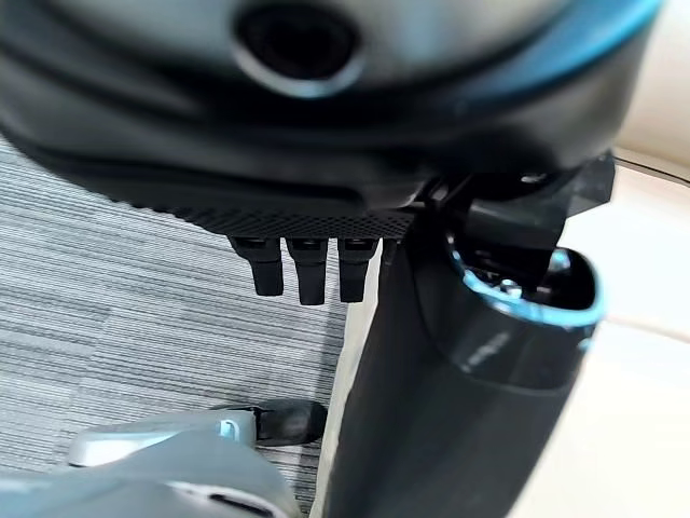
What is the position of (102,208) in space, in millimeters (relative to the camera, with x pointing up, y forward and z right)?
(125, 648, -511)

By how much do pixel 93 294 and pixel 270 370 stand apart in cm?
35.8

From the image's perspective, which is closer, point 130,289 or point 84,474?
point 84,474

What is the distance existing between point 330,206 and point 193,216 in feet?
0.111

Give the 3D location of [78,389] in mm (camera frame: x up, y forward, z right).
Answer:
(-205, 571, -495)

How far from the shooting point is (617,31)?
33 mm

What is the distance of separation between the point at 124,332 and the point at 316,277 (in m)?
0.616

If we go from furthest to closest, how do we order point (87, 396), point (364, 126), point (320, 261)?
point (87, 396) → point (320, 261) → point (364, 126)

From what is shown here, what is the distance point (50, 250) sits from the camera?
2.030 ft

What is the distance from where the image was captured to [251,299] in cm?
63.7

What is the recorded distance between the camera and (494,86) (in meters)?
0.052

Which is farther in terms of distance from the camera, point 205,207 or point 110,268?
point 110,268

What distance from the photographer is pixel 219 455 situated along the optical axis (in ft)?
0.780

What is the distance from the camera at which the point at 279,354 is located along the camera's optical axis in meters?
0.618

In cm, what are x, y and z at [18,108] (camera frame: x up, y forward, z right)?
(2.3, 4.4, -4.8)

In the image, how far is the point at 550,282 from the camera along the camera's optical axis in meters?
0.059

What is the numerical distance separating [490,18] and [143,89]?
0.057 m

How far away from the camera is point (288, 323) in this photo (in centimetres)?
63.2

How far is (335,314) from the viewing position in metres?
0.647

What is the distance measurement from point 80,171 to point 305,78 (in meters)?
0.041

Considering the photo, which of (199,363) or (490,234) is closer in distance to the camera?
(490,234)

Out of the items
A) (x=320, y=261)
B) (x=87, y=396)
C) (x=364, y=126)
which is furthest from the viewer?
(x=87, y=396)

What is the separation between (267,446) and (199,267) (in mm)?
355
